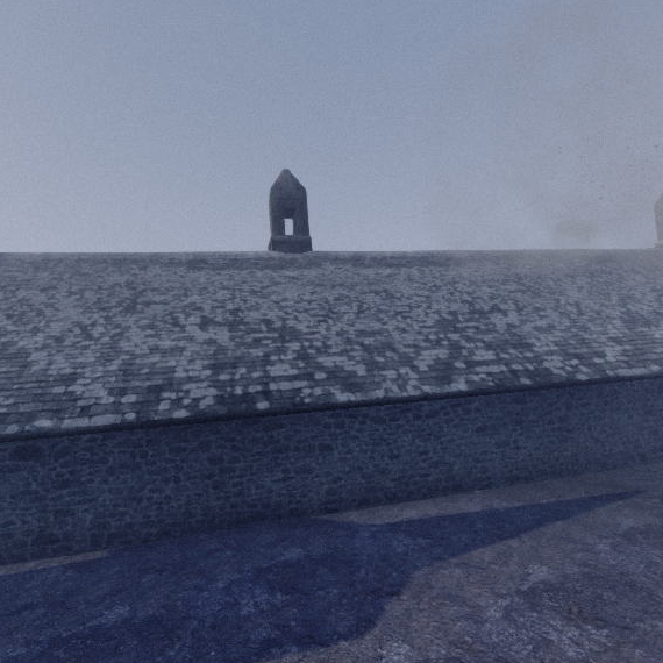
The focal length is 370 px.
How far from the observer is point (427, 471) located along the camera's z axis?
10.5 meters

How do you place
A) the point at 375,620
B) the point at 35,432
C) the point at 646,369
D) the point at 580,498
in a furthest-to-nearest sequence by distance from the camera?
the point at 646,369, the point at 580,498, the point at 35,432, the point at 375,620

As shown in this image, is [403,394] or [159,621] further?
[403,394]

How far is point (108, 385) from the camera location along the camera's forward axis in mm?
9495

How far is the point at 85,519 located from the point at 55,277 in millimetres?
9179

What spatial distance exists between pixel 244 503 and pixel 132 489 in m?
2.71

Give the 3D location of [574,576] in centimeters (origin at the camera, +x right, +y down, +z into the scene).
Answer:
(419, 426, 650)

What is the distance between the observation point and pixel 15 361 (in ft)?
32.1

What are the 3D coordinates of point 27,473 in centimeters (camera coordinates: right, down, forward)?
(-697, 327, 819)

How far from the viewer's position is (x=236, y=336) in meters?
11.7

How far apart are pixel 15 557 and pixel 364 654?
8.14m

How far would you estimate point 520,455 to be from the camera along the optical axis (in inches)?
444

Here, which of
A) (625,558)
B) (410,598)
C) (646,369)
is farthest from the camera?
(646,369)

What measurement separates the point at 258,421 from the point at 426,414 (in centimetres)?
473

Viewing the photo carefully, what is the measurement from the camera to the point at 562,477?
37.8 feet

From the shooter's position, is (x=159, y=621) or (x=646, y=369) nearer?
(x=159, y=621)

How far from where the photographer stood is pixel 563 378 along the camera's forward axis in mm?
11796

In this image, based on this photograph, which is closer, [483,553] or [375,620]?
[375,620]

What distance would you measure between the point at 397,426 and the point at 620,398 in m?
7.76

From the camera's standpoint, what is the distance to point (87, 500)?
8423mm

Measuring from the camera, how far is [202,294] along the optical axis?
13.5 m

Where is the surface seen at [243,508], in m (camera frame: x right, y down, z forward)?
(-2.24, 4.50, 9.23)

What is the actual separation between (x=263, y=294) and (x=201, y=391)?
5.33 meters
